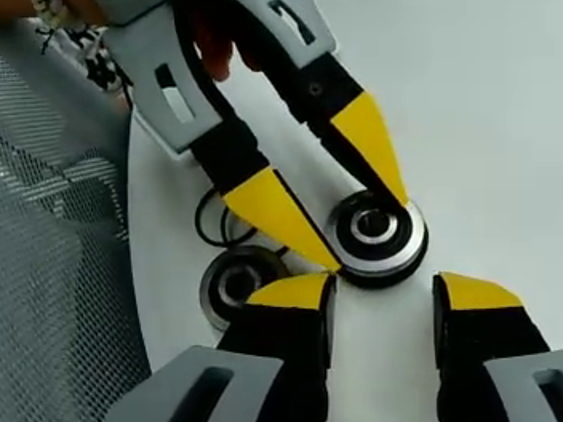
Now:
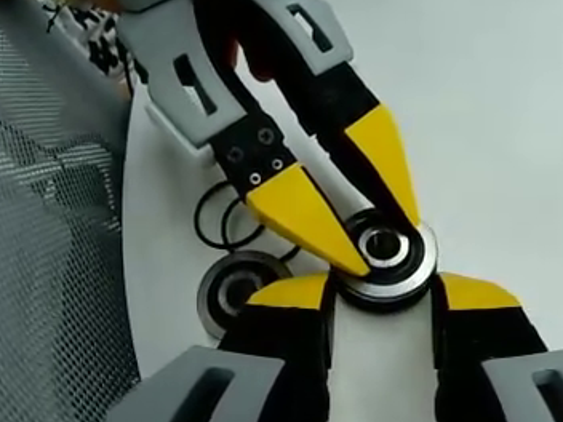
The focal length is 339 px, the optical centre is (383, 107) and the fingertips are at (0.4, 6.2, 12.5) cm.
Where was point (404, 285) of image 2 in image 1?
[394, 259]
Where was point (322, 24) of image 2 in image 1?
[304, 17]
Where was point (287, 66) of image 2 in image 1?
[273, 60]
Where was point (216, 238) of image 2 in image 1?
[216, 236]
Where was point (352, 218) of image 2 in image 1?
[345, 201]
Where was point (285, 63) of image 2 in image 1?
[271, 57]
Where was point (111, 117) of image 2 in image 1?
[112, 131]
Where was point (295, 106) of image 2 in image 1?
[285, 96]
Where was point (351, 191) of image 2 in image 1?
[342, 174]
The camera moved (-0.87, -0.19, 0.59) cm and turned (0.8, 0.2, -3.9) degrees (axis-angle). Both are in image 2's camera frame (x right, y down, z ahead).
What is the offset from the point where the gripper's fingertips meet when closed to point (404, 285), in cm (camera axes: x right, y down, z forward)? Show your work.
Match in image 1: (394, 259)
Lens distortion: too large to triangulate
Estimated depth ~ 11.1 cm
Right of the camera ~ 0.8 cm
Down from the camera ~ 6.4 cm
From the fingertips = (right, down, depth) - fingertips = (0.8, 6.4, 11.1) - (0.4, 6.2, 12.5) = (0.4, 0.2, -1.4) cm
Between the fingers? yes
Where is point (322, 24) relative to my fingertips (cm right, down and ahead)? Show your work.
Match in image 1: (304, 17)
Lens distortion: too large to triangulate
Estimated depth ~ 13.4 cm
Right of the camera = (x - centre x) * depth / focal length = (322 - 383) * 13.4 / 339 = -2.4 cm
Down from the camera = (y - centre y) * depth / focal length = (24 - 107) * 13.4 / 339 = -3.3 cm
From the fingertips = (right, down, depth) - fingertips = (-2.4, -3.3, 13.4) - (0.4, 6.2, 12.5) = (-2.8, -9.5, 0.9) cm
Between the fingers? no
